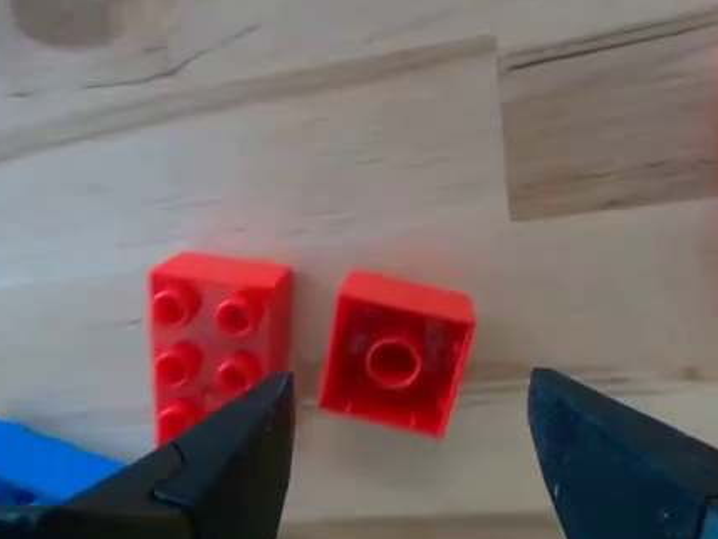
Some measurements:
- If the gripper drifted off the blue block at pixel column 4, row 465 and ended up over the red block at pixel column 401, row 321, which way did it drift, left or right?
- Right.
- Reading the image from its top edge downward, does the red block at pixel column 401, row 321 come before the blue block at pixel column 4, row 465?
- Yes.
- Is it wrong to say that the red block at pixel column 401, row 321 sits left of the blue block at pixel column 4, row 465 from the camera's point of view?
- Yes.
